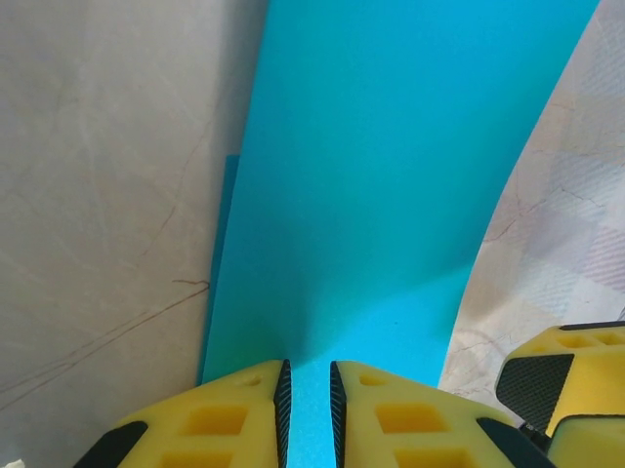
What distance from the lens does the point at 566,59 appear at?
13.0cm

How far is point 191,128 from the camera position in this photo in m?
0.06

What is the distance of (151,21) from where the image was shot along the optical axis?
5.0 cm

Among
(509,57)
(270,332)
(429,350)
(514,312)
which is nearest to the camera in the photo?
(270,332)

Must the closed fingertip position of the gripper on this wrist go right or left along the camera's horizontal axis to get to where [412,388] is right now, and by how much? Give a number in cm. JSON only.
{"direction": "right", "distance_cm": 2.0}

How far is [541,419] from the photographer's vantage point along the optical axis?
0.13 m

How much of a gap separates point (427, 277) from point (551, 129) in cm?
8.0

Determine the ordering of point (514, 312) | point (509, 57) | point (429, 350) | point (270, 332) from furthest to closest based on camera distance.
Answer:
point (514, 312), point (429, 350), point (509, 57), point (270, 332)

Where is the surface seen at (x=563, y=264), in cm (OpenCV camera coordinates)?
(15.5, 1.8, 22.9)

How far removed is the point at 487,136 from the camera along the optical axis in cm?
11.5

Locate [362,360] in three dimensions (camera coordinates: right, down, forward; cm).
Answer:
(1.7, 3.7, 11.4)

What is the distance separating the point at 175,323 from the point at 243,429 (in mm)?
23

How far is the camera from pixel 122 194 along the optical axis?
56mm

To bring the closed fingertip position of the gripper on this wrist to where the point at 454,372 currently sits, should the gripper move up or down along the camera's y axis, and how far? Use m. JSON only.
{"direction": "down", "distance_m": 0.029}

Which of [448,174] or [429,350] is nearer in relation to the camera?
[448,174]

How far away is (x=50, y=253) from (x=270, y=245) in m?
0.04

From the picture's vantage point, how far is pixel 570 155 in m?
0.17

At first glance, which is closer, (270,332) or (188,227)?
(188,227)

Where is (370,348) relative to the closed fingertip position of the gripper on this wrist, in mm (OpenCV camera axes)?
(18, -1, 22)

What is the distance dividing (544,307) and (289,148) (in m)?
0.23

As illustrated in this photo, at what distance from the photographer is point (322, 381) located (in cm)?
10.6

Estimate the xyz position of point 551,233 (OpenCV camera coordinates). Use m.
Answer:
(0.122, -0.001, 0.190)

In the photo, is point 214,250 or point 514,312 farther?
point 514,312

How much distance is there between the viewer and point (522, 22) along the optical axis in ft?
0.35

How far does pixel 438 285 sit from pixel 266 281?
71mm

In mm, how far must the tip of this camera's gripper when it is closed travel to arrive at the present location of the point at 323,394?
19

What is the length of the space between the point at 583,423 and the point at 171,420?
3.61 inches
